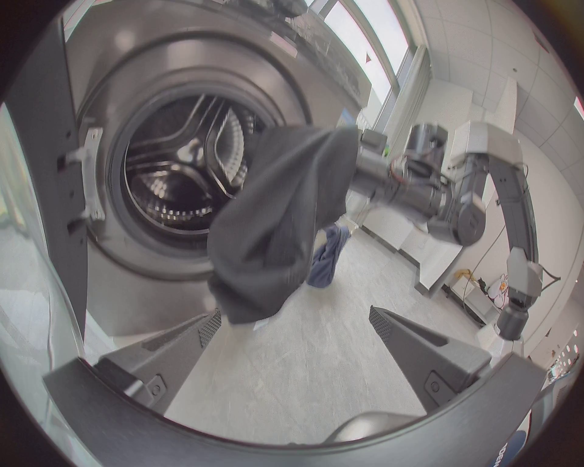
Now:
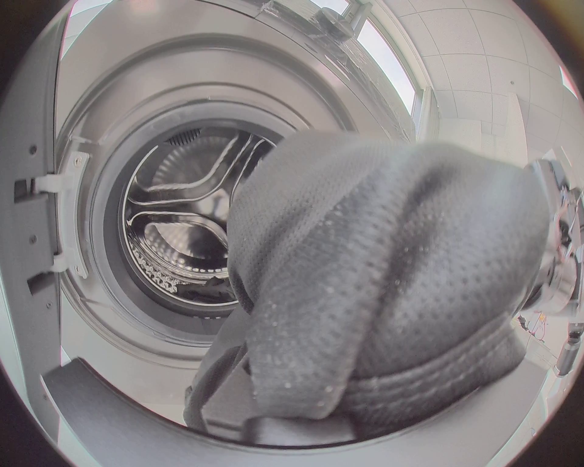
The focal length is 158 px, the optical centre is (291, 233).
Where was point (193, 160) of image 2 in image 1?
[168, 115]
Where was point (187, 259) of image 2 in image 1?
[170, 204]
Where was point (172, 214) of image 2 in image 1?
[152, 165]
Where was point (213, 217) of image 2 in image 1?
[190, 164]
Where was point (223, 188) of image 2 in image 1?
[197, 136]
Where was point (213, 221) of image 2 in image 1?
[190, 166]
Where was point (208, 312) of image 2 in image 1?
[193, 237]
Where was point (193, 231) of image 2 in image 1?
[172, 178]
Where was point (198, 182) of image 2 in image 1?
[175, 134]
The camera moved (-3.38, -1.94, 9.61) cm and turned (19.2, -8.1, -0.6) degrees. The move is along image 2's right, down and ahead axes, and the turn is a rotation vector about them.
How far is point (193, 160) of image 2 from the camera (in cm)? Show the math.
In image 1: (168, 115)
Lens distortion: too large to triangulate
Depth by eye ≈ 33.9 cm
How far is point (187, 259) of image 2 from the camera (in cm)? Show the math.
In image 1: (170, 204)
Lens distortion: too large to triangulate
Depth by eye ≈ 43.0 cm
